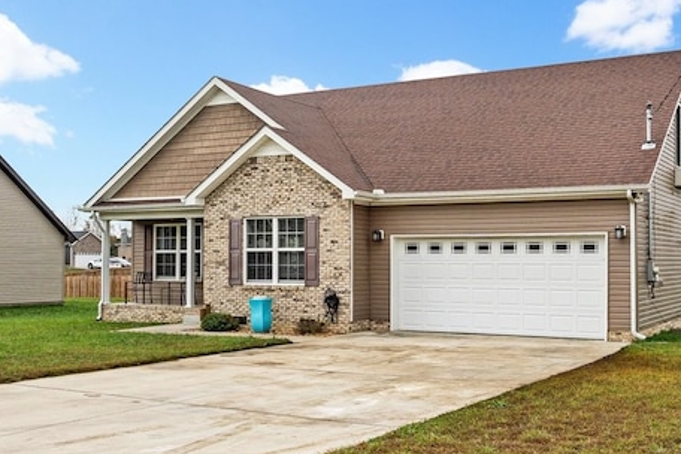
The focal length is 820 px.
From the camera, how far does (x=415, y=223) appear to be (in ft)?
60.6

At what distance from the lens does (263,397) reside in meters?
9.95

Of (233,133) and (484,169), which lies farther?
(233,133)

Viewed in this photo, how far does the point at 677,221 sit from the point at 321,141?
885 centimetres

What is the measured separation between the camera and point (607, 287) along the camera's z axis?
642 inches

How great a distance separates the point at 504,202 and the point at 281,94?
1049cm

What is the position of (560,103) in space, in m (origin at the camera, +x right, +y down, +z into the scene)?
(5.39, -3.02, 19.72)

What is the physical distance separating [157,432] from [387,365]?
5426mm

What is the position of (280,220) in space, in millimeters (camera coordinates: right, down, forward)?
(-1381, -158, 18912)

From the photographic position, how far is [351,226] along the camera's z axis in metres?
18.0

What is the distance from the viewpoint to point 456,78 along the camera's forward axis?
2281 centimetres

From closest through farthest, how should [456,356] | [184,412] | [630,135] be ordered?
[184,412]
[456,356]
[630,135]

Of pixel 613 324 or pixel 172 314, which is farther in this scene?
pixel 172 314

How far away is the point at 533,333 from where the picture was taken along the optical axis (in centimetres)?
1708

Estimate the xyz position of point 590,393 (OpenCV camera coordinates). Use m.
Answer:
(2.94, 1.96, 9.53)

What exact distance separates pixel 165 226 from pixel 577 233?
11553mm

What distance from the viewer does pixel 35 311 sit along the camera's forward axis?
2959cm

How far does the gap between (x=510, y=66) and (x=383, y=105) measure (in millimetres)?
3740

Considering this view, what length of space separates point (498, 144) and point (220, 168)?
6.51 meters

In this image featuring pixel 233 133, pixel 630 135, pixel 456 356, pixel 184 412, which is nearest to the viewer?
pixel 184 412

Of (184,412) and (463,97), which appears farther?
(463,97)

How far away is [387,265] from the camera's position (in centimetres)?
1878

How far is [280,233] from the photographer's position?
1894 cm
